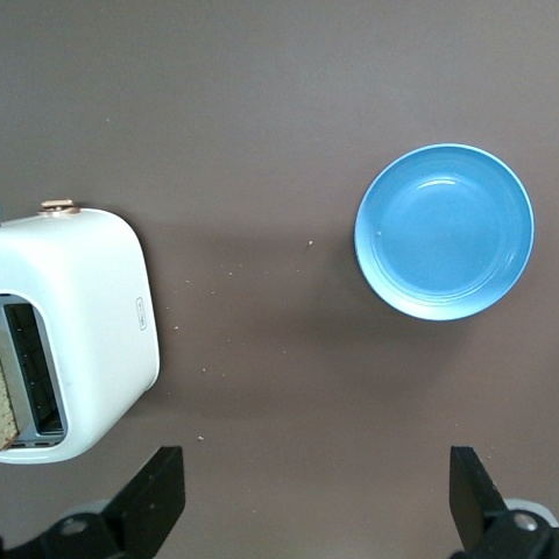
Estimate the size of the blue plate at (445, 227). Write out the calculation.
Physical size ≈ 19.6 cm
Edge pixels: (355, 232), (532, 232)
Apparent size = 532 - 355 = 177 px
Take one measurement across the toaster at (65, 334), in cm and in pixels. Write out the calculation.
Physical size ≈ 25.6 cm
Edge pixels: (44, 204), (84, 450)
Apparent size = √((84 - 44)² + (450 - 204)²) = 249 px
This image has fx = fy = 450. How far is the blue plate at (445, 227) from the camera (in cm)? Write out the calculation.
Distance = focal length × physical size / apparent size = 450 × 19.6 / 177 = 49.8 cm
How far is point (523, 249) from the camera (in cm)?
50.6
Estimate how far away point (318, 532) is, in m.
0.643
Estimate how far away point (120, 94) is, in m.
0.486
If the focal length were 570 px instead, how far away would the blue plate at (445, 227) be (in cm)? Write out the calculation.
Distance = focal length × physical size / apparent size = 570 × 19.6 / 177 = 63.1 cm
